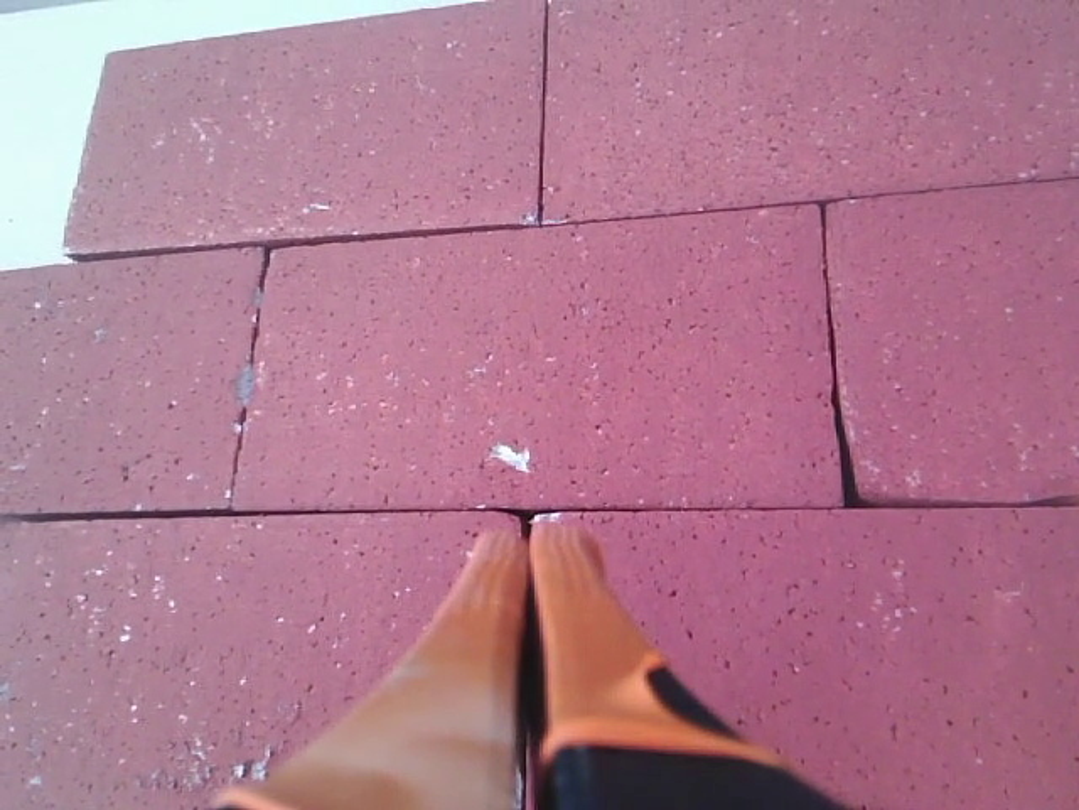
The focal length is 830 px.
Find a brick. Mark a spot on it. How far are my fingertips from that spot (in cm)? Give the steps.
Where the fingertips would meet: at (533, 591), depth ~ 12.0 cm
Brick: at (956, 282), depth ~ 30.1 cm
Forward = object depth - fingertip depth = 30.1 - 12.0 = 18.1 cm
Right of the fingertips ~ 15.1 cm
Down from the fingertips ~ -6.4 cm
Distance = sqrt(forward**2 + right**2 + down**2) = sqrt(18.1**2 + 15.1**2 + (-6.4)**2) = 24.4 cm
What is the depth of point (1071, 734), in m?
0.25
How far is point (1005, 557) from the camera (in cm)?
27.0
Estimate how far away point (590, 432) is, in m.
0.32
